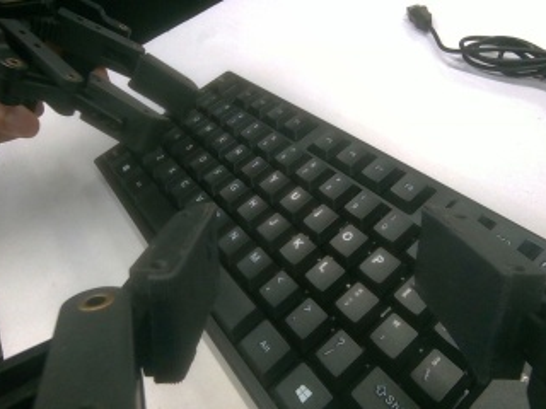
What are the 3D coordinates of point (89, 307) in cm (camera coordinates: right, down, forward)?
(-3.2, 1.8, 6.6)

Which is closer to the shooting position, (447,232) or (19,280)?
(447,232)

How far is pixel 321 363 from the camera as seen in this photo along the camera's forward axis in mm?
138

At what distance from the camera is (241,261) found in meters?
0.176

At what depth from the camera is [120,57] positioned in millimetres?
228

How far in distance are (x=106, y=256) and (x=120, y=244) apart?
1.0 cm

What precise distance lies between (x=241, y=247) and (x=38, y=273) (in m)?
0.144

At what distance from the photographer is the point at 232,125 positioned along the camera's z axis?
0.812 ft

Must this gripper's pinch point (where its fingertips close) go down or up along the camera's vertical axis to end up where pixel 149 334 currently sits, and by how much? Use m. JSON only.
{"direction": "down", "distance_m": 0.018}

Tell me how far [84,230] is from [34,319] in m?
0.061

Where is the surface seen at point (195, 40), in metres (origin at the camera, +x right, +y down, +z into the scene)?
(-0.084, -0.180, 0.406)

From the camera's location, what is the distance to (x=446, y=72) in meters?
0.264

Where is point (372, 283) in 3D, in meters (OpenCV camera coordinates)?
(0.042, 0.033, 0.153)

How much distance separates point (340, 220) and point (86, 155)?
0.759ft

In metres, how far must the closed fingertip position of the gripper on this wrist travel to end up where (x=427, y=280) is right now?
0.035

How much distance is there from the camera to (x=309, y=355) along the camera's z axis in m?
0.143

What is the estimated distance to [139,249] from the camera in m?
0.226

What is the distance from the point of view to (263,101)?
0.256 meters

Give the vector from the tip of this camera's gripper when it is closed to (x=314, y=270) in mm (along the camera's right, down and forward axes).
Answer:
(6, 22, 51)

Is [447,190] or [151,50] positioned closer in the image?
[447,190]

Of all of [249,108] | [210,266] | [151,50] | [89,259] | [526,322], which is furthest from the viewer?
[151,50]

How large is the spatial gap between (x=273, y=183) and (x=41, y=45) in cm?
13.2

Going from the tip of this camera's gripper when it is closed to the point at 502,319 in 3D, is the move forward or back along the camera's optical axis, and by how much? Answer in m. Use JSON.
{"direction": "back", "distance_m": 0.045}

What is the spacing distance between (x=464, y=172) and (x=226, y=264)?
13.9 centimetres

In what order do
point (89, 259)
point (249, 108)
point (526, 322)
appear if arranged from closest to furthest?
point (526, 322) < point (89, 259) < point (249, 108)

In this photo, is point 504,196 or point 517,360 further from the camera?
point 504,196

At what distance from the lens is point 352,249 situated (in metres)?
0.164
